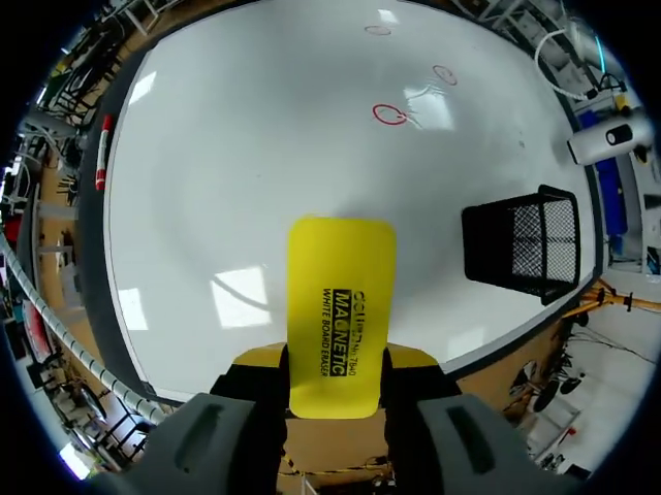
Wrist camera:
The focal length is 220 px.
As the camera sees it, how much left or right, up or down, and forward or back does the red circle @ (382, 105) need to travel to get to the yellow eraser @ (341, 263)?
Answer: left: 0.043 m / down: 0.148 m / back: 0.078 m
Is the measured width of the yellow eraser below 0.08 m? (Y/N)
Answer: Y
